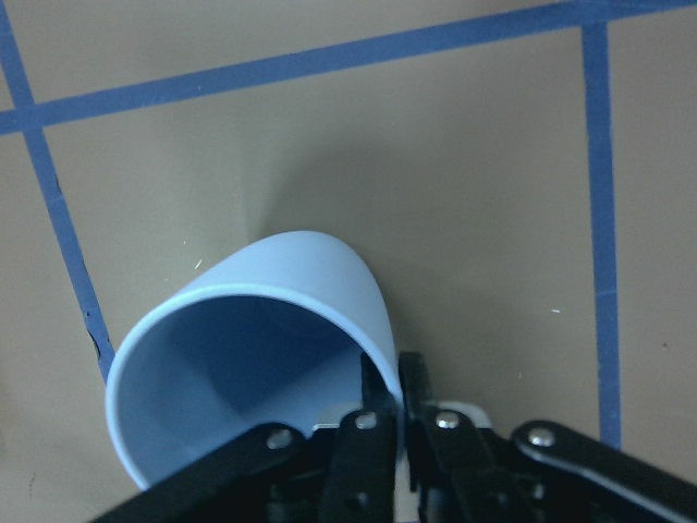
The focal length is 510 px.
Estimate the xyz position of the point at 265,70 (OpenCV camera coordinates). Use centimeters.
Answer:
(-3.8, -7.7, 20.8)

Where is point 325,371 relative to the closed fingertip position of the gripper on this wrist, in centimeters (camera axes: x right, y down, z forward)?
(-2.5, 0.9, 5.8)

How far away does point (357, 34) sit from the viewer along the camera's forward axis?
0.20 meters

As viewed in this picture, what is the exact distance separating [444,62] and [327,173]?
0.213ft

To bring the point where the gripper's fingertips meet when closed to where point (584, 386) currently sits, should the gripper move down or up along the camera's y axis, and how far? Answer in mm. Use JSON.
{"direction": "down", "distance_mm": 21}

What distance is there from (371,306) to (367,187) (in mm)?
69

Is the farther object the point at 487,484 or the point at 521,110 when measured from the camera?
the point at 521,110

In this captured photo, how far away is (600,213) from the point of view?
0.21 meters

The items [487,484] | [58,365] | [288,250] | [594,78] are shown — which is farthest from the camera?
[58,365]

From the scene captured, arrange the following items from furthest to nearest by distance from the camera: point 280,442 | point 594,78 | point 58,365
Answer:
point 58,365, point 594,78, point 280,442

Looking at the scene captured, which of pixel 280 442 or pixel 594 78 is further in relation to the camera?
pixel 594 78

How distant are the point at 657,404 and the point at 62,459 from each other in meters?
0.30

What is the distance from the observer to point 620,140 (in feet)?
0.68

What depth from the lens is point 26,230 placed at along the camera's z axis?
0.24 m

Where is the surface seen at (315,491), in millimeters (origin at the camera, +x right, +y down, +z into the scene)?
(-7, 38, 82)

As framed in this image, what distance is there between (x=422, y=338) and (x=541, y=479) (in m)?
0.14

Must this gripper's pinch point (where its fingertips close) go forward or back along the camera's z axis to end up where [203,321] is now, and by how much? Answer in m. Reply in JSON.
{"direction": "forward", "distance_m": 0.025}

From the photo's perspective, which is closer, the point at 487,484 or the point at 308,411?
the point at 487,484

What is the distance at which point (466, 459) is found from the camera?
0.10 metres

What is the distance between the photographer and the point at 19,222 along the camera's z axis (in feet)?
0.77

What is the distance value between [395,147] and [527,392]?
0.13 meters

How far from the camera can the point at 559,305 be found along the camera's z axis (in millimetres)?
228

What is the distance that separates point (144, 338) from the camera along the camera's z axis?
0.446 ft

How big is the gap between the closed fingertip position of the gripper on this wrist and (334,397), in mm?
46

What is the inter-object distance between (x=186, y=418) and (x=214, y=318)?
4.2 centimetres

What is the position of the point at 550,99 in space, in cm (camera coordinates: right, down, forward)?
(7.7, -6.4, 20.3)

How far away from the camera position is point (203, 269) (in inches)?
9.27
